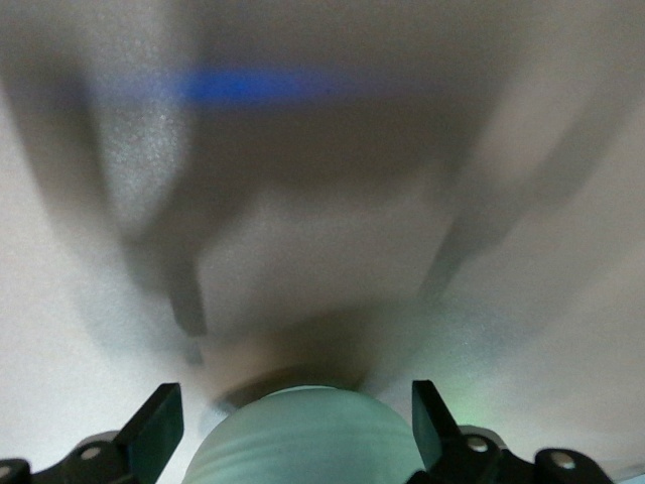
Is the point at (x=282, y=46) less than 13cm from the camera? True or false? true
Is the point at (x=566, y=192) less than 30cm from the camera? True or false? true
Is the point at (x=162, y=270) less than 6.6cm from the camera? True or false? false
Is the point at (x=258, y=24) less than 5cm from the camera? True or false? false
Is the point at (x=501, y=291) less than 41cm from the camera? True or false? true
Is the point at (x=467, y=201) less than 8cm from the camera? True or false? false
